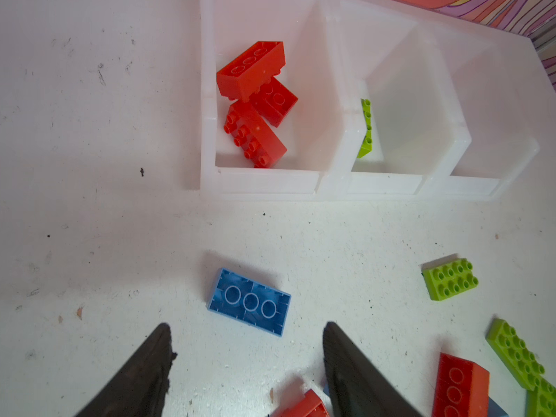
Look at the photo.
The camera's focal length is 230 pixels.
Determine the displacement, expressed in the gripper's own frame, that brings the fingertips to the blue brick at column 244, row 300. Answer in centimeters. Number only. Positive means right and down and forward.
(-0.1, 6.1, 7.4)
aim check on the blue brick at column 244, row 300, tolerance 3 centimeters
No
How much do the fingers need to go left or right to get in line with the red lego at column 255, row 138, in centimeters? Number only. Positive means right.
1.0
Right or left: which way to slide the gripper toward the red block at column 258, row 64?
right
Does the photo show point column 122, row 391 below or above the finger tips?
Below
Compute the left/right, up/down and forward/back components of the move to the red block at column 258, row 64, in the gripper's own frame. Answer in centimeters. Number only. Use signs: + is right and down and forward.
(1.2, -9.9, 17.1)
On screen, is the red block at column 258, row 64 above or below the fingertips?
Above
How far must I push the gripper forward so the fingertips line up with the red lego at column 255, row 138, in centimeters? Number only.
15.5
